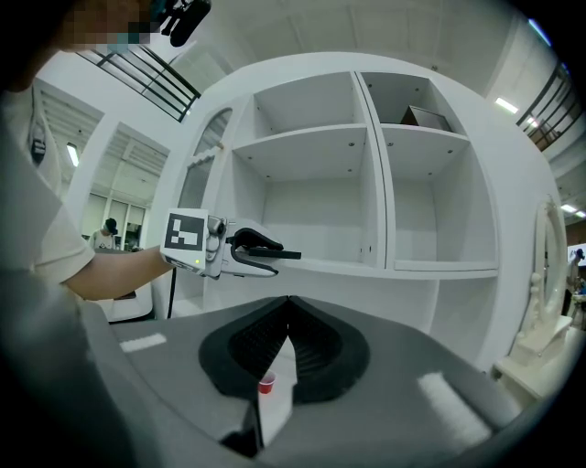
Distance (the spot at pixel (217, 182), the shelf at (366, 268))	17.1 inches
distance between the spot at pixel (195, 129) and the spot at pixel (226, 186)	56.1 inches
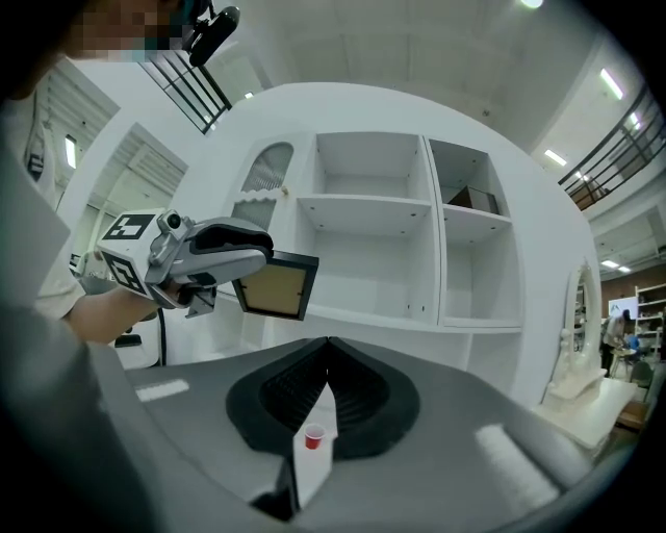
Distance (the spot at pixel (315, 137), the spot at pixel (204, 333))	33.8 inches
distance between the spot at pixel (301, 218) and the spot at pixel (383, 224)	11.4 inches
